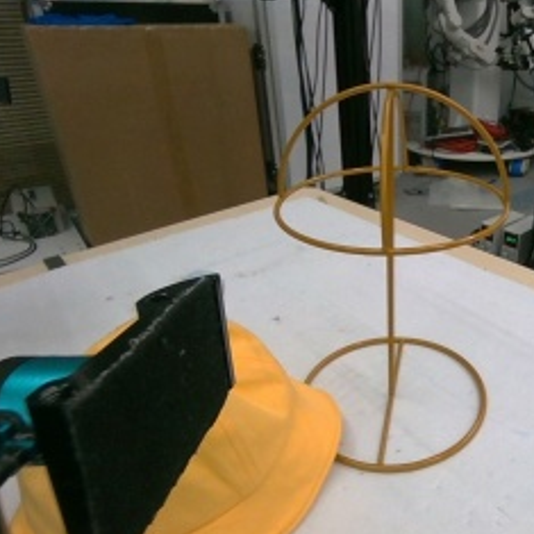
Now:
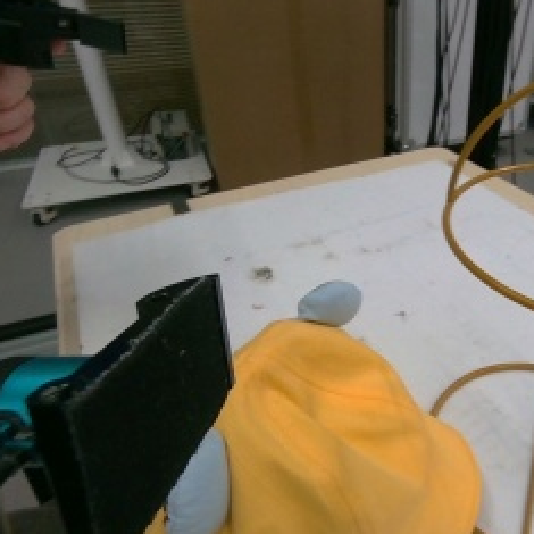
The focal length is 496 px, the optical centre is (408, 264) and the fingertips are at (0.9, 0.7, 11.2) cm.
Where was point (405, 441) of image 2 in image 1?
[271, 387]
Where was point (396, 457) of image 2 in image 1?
[262, 397]
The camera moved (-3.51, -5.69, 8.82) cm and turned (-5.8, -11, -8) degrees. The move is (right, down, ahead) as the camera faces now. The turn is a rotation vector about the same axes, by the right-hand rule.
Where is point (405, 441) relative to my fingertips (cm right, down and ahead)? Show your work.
Match in image 1: (271, 387)
Lens distortion: small
With the camera's turn undone = (271, 387) rotated by (5.8, 11, 8) degrees = (359, 319)
Disparity in y = 319 - 441 = -122 px
Pixels from centre = 319 - 264 = 55 px
Depth = (focal length * move down - pixels from centre * move ahead) / disparity = (496 * (-5.69) - 55 * 8.82) / (-122) = (-2822.24 - 485.1) / (-122) = -3307.34 / (-122) = 27.1 cm
Right of the camera = (x - centre x) * depth / focal length = (405 - 408) * 27.1 / 496 = -0.2 cm
Down from the camera = (y - centre y) * depth / focal length = (441 - 264) * 27.1 / 496 = 9.7 cm
Offset = (right, down, depth) - fingertips = (-0.2, 9.7, 27.1) - (0.9, 0.7, 11.2) = (-1.1, 9.0, 15.9) cm
Between the fingers? no
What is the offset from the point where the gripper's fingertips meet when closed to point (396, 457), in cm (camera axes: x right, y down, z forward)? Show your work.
Match in image 1: (262, 397)
Lens distortion: small
With the camera's turn undone = (262, 397) rotated by (5.8, 11, 8) degrees = (350, 327)
Disparity in y = 327 - 457 = -130 px
Pixels from centre = 327 - 264 = 63 px
Depth = (focal length * move down - pixels from centre * move ahead) / disparity = (496 * (-5.69) - 63 * 8.82) / (-130) = (-2822.24 - 555.66) / (-130) = -3377.9 / (-130) = 26.0 cm
Right of the camera = (x - centre x) * depth / focal length = (396 - 408) * 26.0 / 496 = -0.6 cm
Down from the camera = (y - centre y) * depth / focal length = (457 - 264) * 26.0 / 496 = 10.1 cm
Offset = (right, down, depth) - fingertips = (-0.6, 10.1, 26.0) - (0.9, 0.7, 11.2) = (-1.5, 9.4, 14.8) cm
Between the fingers? no
